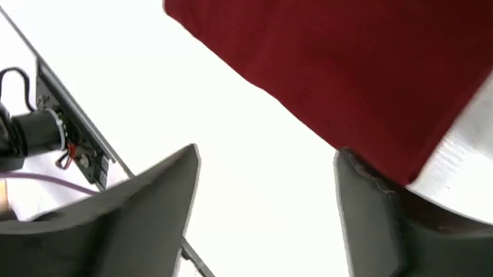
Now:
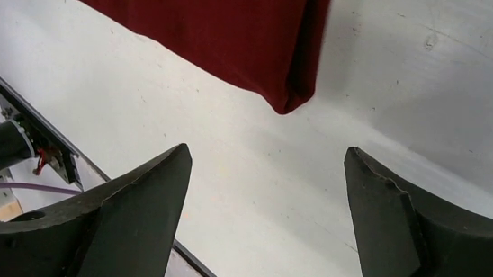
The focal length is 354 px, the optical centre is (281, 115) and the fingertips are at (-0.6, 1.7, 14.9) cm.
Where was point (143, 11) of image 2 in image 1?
[269, 70]
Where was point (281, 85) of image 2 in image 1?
[404, 170]
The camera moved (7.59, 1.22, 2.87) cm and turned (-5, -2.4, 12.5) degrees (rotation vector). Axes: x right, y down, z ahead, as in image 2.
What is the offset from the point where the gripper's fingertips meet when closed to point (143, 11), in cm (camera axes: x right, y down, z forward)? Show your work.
Same point in image 1: (269, 70)
Lens distortion: small
Without the rotation = (269, 70) rotated by (5, 2.4, -12.5) degrees = (271, 41)
Shift in x = 271 - 143 = 128 px
Pixels from centre = 271 - 281 = -10 px
Depth = (focal length * move right - pixels from centre * move ahead) / shift = (354 * 7.59 - (-10) * 2.87) / 128 = (2686.86 - (-28.7)) / 128 = 2715.56 / 128 = 21.2 cm
Right of the camera: about -8.4 cm
Down from the camera: about -6.3 cm
From the fingertips = (right, down, depth) - fingertips = (-8.4, -6.3, 21.2) - (-0.6, 1.7, 14.9) = (-7.8, -8.0, 6.3) cm
Would the fingertips close on that exact spot? no
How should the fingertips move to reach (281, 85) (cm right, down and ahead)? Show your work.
Same point in image 1: (404, 170)
Lens distortion: small
Without the rotation = (404, 170) rotated by (5, 2.4, -12.5) degrees = (426, 110)
Shift in x = 426 - 281 = 145 px
Pixels from centre = 426 - 281 = 145 px
Depth = (focal length * move right - pixels from centre * move ahead) / shift = (354 * 7.59 - 145 * 2.87) / 145 = (2686.86 - 416.15) / 145 = 2270.71 / 145 = 15.7 cm
Right of the camera = (x - centre x) * depth / focal length = (281 - 281) * 15.7 / 354 = 0.0 cm
Down from the camera = (y - centre y) * depth / focal length = (85 - 115) * 15.7 / 354 = -1.3 cm
From the fingertips = (right, down, depth) - fingertips = (0.0, -1.3, 15.7) - (-0.6, 1.7, 14.9) = (0.6, -3.0, 0.8) cm
Would the fingertips close on that exact spot? no
